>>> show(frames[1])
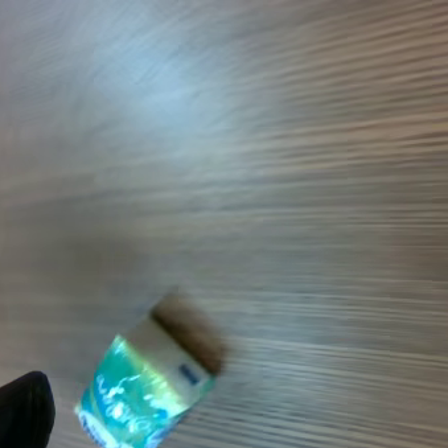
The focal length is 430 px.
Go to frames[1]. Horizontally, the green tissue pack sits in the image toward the left.
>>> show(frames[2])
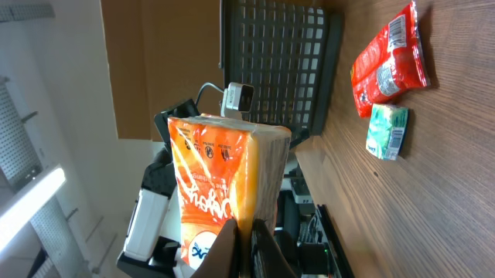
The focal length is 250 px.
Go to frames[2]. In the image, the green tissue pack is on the right.
